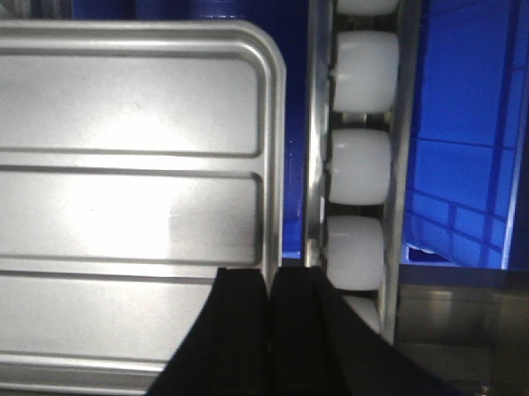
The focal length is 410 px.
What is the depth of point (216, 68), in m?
0.15
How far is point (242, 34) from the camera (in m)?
0.15
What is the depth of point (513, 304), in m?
0.20
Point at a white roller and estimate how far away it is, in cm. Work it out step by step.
Pixel: (359, 165)
Opposite edges: (359, 205), (361, 129)
Size in pixels = √((361 − 359)² + (205 − 129)²) = 76 px
Real size ≈ 3.1 cm
Depth = focal length × real size / size in pixels = 410 × 3.1 / 76 = 16.7 cm
